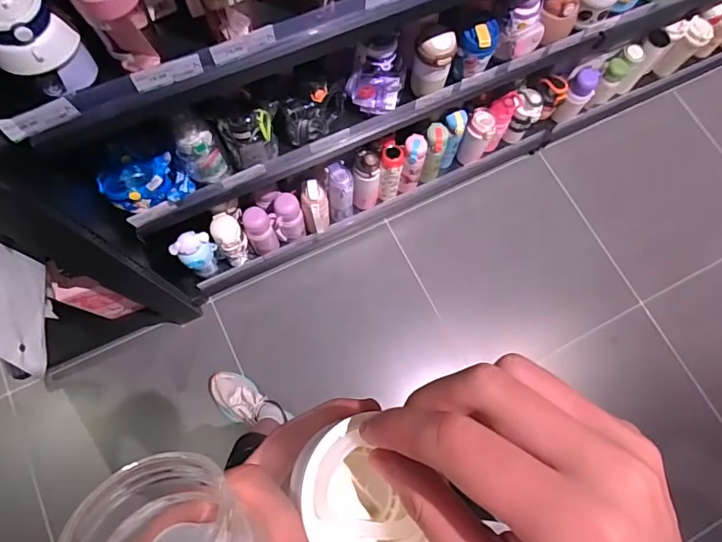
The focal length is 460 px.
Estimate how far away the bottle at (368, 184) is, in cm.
127.5
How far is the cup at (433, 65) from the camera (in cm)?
99.2
